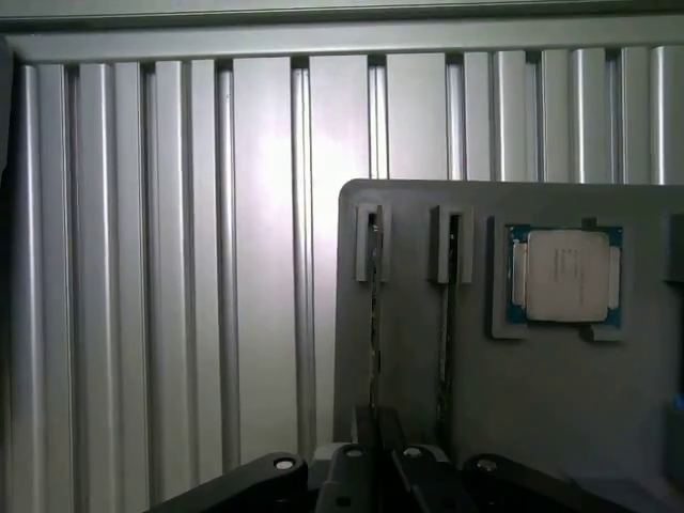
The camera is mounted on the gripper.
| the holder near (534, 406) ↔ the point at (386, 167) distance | 14.0 centimeters. |
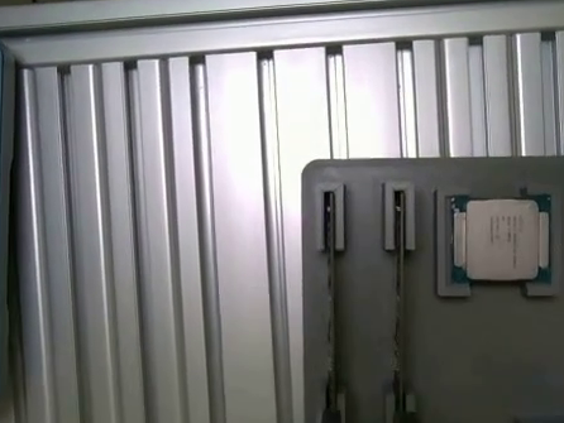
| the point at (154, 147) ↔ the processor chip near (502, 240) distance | 20.2 centimeters. |
